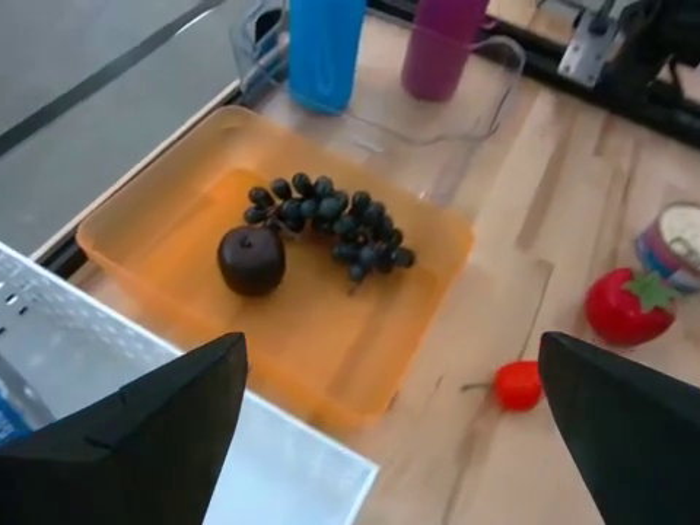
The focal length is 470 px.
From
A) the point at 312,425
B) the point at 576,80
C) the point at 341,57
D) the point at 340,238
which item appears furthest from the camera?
the point at 576,80

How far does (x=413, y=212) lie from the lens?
409mm

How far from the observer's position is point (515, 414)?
0.373m

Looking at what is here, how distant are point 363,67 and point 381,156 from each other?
15.3cm

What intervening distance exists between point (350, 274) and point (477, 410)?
0.489ft

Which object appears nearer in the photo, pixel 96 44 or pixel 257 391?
pixel 257 391

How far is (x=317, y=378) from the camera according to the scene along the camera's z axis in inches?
14.53

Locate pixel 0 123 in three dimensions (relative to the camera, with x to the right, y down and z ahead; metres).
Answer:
(-1.201, -0.479, 1.619)

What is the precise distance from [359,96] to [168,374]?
1.725 feet

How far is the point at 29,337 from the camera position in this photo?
0.346 metres

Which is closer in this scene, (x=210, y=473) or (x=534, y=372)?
(x=210, y=473)

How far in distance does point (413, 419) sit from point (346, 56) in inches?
13.82

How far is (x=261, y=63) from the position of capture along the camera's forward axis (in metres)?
0.549

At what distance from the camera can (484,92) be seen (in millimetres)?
594

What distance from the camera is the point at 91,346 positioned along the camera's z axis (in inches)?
13.76

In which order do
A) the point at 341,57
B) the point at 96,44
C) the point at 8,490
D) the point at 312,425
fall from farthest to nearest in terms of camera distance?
1. the point at 96,44
2. the point at 341,57
3. the point at 312,425
4. the point at 8,490

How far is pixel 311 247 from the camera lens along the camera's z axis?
43.3 cm

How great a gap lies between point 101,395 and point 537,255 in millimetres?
397

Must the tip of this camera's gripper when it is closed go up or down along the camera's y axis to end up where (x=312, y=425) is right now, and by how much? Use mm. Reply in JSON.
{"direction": "down", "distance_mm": 100}

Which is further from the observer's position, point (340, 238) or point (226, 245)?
point (340, 238)

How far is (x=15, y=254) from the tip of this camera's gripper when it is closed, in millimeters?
252

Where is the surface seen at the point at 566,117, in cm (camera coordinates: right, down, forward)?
(27.1, -18.2, 58.7)

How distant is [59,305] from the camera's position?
1.005 ft

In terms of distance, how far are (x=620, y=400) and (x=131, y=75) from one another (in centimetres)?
208.1

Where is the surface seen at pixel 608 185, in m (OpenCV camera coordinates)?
(0.293, -0.087, 0.530)

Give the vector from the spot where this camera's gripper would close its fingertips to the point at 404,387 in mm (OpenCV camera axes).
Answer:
(32, 79, 265)

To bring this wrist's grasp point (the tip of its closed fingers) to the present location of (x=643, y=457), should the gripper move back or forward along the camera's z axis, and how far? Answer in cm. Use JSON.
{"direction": "back", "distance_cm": 3.5}
